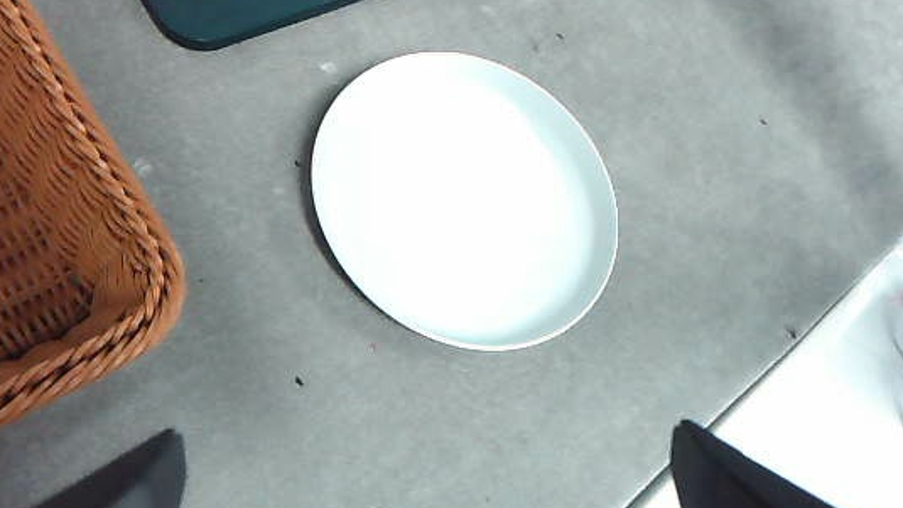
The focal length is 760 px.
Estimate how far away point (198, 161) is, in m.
0.410
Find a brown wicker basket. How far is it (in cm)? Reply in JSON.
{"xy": [31, 269], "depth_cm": 35.3}
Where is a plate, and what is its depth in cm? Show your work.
Location: (465, 203)
Endpoints: (349, 86), (582, 318)
Apparent size = sqrt((582 - 349)**2 + (318 - 86)**2) = 329 px
Actual size ~ 19.0 cm
Depth = focal length * actual size / apparent size = 760 * 19.0 / 329 = 43.9 cm
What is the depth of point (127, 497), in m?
0.102
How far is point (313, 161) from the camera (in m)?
0.418
